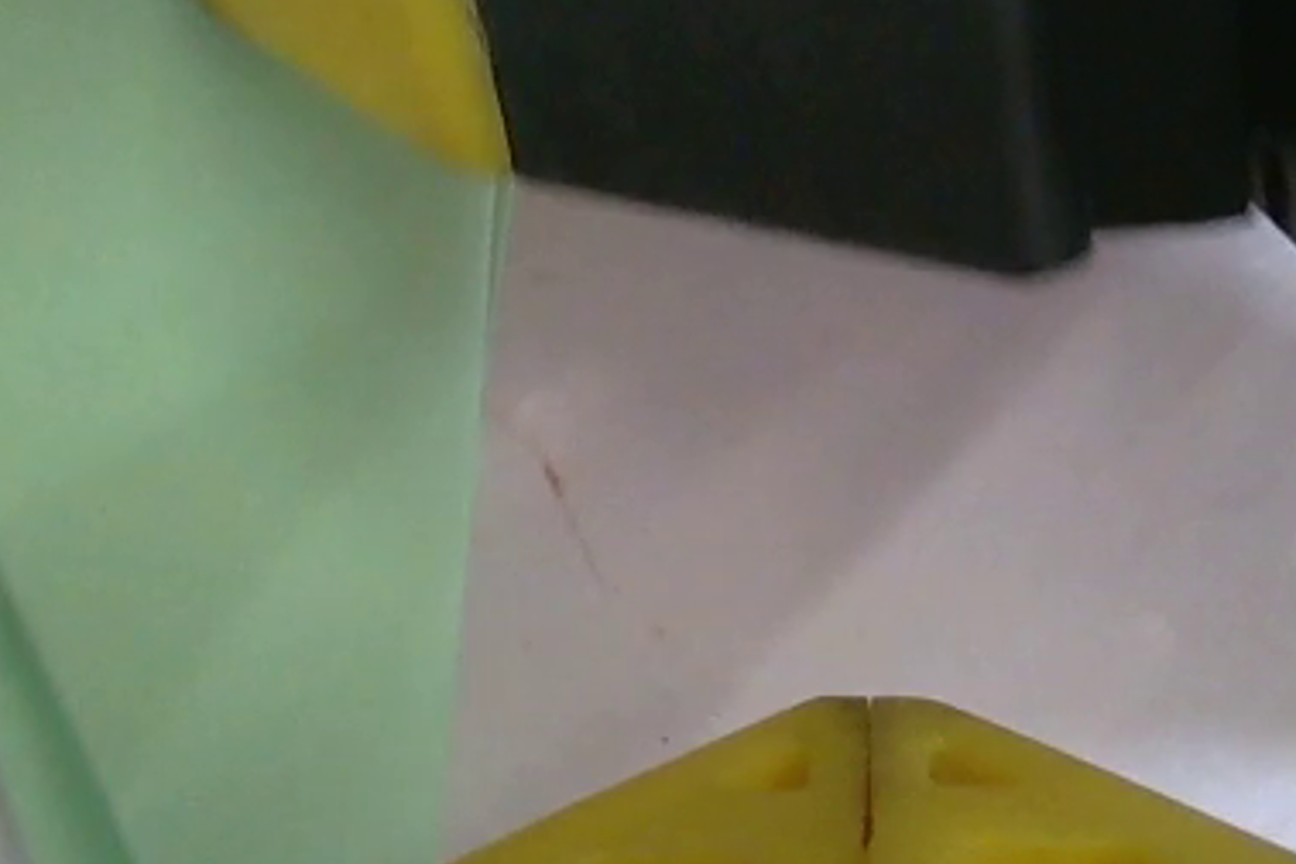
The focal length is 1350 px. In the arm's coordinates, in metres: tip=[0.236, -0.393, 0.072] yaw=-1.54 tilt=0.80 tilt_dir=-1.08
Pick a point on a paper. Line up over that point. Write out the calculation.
Paper: pixel (162, 444)
Spot straight below the gripper: (502, 576)
Gap right in the image ≈ -0.030 m
Gap up in the image ≈ 0.019 m
Image right, in the arm's axes = (cos(yaw), sin(yaw)) = (cos(-1.54), sin(-1.54)) = (0.031, -1.000)
Image up, in the arm's axes = (-sin(yaw), cos(yaw)) = (1.000, 0.031)
Move = gap right × image right + gap up × image up = -0.030 × (0.031, -1.000) + 0.019 × (1.000, 0.031) = (0.018, 0.031) m
New position = tip + move = (0.236, -0.393) + (0.018, 0.031) = (0.254, -0.362) m
Distance to move = √(0.018² + 0.031²) = 0.036 m
Lined up before moving (within 0.02 m)? 0.036 ≥ 0.02, so no
